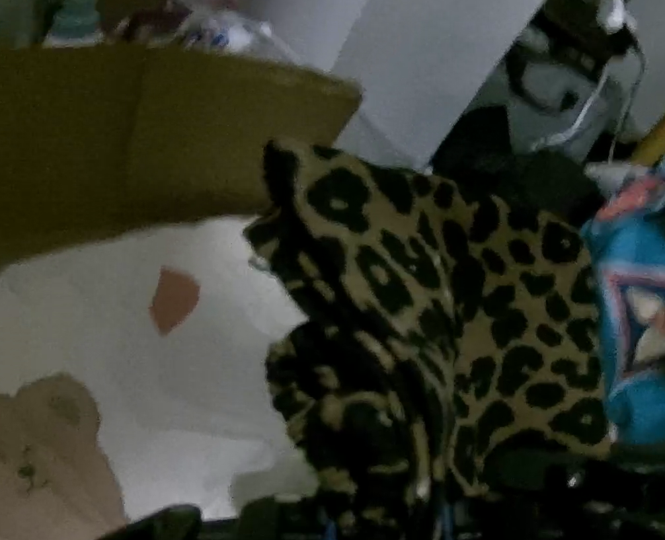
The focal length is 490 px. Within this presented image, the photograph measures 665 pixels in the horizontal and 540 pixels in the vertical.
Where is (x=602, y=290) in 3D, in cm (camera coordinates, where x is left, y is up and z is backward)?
(-32.4, -1.5, -52.9)

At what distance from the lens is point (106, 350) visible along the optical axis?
41.7cm

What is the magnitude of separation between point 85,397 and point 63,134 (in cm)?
25.0

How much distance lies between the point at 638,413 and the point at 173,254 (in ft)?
1.923

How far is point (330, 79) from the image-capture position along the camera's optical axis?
495mm

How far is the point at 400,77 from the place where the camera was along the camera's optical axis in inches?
21.74

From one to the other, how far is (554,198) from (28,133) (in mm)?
729

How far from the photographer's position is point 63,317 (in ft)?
1.380

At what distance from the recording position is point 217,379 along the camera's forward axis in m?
0.437

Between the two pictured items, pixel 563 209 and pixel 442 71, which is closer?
pixel 442 71

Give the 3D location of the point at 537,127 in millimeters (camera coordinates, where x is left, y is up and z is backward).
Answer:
(-387, 293, -875)

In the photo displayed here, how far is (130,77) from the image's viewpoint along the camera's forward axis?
409 millimetres

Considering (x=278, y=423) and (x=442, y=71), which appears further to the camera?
(x=442, y=71)

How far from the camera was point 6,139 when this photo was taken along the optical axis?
0.390 meters

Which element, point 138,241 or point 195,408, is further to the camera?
point 138,241

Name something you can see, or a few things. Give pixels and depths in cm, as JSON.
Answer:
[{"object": "white sheet", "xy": [61, 305], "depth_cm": 42.8}]

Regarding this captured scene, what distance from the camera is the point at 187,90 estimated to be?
0.432 metres

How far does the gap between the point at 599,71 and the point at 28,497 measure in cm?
112.8
